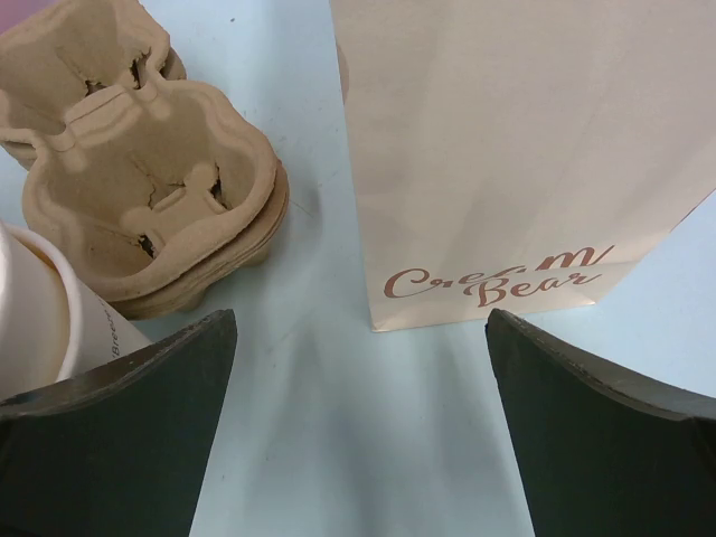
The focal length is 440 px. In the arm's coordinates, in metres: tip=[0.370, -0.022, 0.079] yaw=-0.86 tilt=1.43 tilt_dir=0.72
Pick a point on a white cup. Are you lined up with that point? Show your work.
White cup: at (60, 330)
Going straight down, the gripper lands at: (375, 377)
Offset right in the image ≈ -0.067 m
Offset up in the image ≈ -0.020 m (measured in the arm's xy plane; from this camera angle, the point appears above the landing spot)
Image right, in the arm's axes = (cos(yaw), sin(yaw)) = (cos(-0.86), sin(-0.86)) = (0.652, -0.758)
Image up, in the arm's axes = (-sin(yaw), cos(yaw)) = (0.758, 0.652)
Move = offset right × image right + offset up × image up = -0.067 × (0.652, -0.758) + (-0.020) × (0.758, 0.652) = (-0.059, 0.038) m
Target = tip + move = (0.370, -0.022) + (-0.059, 0.038) = (0.311, 0.016) m
Distance to move = √((-0.059)² + 0.038²) = 0.070 m
Lined up (within 0.02 m)? 0.070 ≥ 0.02, so no
